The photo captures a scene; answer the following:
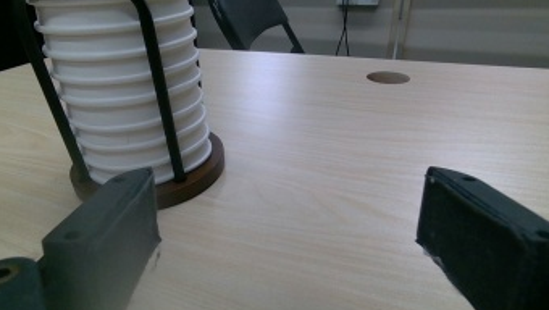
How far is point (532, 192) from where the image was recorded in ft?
0.724

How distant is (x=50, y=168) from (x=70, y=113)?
8.7 centimetres

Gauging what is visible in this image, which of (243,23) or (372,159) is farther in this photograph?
(243,23)

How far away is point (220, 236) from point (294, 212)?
46 mm

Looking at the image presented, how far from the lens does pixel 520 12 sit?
4.389ft

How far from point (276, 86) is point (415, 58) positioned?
1305 millimetres

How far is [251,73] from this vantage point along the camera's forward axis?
456 millimetres

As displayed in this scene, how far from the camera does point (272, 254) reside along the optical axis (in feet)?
0.588

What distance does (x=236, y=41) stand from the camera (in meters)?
0.764

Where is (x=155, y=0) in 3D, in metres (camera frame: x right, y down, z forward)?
(-0.060, -0.077, 0.175)

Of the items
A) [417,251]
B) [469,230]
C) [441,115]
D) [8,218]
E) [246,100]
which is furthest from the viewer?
[246,100]

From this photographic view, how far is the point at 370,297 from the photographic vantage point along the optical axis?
0.510 ft

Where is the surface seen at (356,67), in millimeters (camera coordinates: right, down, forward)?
(106, -115, 469)

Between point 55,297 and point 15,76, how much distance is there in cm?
55.3

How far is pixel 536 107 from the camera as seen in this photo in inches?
13.23

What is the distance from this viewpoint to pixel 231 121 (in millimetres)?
326

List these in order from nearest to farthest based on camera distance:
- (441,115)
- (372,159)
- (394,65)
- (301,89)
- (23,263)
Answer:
(23,263), (372,159), (441,115), (301,89), (394,65)

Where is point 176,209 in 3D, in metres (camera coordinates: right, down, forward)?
(-0.060, 0.033, 0.213)

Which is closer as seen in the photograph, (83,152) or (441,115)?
(83,152)

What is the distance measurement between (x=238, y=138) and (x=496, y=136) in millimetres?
208

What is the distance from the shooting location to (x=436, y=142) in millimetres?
280

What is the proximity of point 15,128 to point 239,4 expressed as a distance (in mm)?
667
